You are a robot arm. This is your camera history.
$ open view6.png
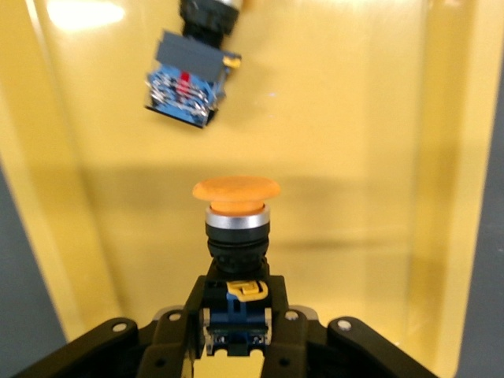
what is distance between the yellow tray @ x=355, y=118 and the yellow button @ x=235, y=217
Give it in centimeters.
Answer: 10.4 centimetres
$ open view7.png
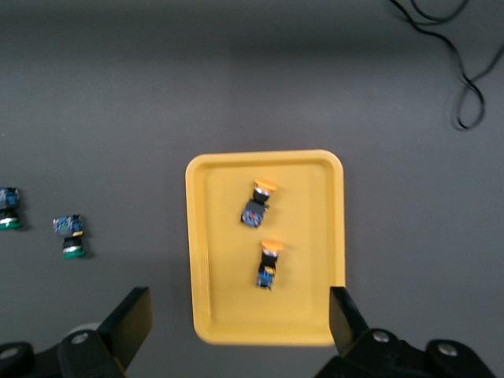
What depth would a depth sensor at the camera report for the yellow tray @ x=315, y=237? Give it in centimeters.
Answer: 53.9 centimetres
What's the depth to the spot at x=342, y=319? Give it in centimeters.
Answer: 12.5 centimetres
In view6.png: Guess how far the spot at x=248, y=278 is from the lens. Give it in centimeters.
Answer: 12.8 centimetres
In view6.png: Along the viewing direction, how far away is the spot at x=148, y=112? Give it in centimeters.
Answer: 18.8 centimetres
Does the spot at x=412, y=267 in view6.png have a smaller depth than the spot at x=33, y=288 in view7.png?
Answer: yes
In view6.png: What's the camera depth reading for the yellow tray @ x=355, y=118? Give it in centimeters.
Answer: 18.2 centimetres
